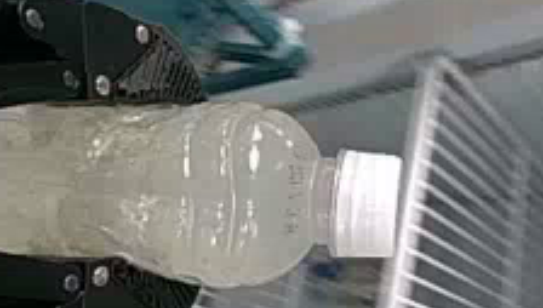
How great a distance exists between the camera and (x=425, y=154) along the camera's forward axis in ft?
1.198

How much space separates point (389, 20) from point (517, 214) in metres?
0.228

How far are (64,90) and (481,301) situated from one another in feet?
1.240

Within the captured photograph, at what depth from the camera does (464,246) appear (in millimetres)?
399

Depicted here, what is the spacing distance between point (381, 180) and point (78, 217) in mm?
78

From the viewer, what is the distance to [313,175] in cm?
14.7

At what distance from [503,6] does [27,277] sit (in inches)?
12.86

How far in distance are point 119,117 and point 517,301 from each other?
417mm

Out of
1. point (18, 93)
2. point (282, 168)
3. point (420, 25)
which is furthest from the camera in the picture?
point (420, 25)

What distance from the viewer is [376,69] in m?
0.450

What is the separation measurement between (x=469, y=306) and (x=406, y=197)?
0.118 m

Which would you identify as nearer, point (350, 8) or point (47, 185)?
point (47, 185)

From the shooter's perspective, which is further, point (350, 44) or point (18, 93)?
point (350, 44)

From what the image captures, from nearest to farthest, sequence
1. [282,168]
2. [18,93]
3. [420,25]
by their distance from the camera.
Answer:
[18,93] → [282,168] → [420,25]

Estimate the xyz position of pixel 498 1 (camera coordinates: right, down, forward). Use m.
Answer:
(0.151, -0.103, 0.335)

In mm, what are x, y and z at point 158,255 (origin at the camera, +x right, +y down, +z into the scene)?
(-28, 26, 139)

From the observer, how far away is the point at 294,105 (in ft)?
1.805

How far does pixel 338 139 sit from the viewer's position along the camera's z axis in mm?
594

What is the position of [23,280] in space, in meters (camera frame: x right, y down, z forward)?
(-0.050, 0.026, 0.118)

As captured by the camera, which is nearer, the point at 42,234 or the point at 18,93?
the point at 18,93

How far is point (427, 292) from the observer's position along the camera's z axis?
1.216 ft

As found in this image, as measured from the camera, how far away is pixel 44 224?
14.4 cm

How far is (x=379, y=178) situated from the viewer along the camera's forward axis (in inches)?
5.69
